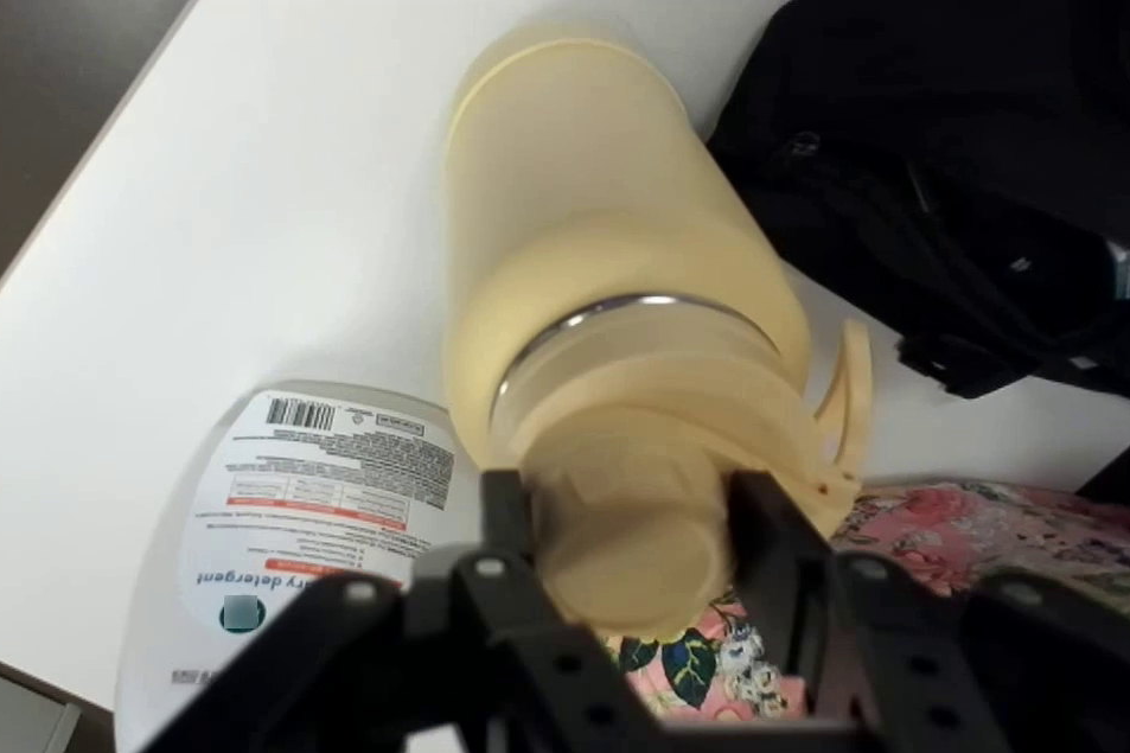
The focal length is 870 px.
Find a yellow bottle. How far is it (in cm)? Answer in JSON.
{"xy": [629, 336], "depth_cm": 17.8}
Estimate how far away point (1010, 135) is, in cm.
31.0
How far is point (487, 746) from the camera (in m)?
0.11
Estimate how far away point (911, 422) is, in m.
0.47
